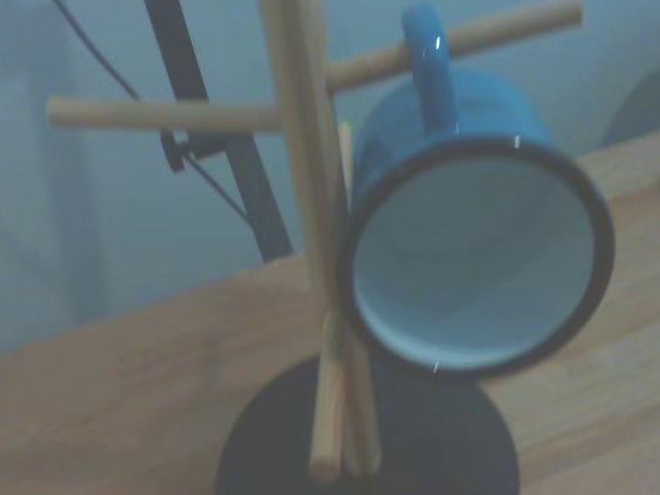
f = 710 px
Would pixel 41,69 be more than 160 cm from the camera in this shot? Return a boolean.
False

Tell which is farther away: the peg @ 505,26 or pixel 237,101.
pixel 237,101

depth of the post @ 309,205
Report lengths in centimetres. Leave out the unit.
27.1

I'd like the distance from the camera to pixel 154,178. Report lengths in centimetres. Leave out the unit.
79.3

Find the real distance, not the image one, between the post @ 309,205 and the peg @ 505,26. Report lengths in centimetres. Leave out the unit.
9.5

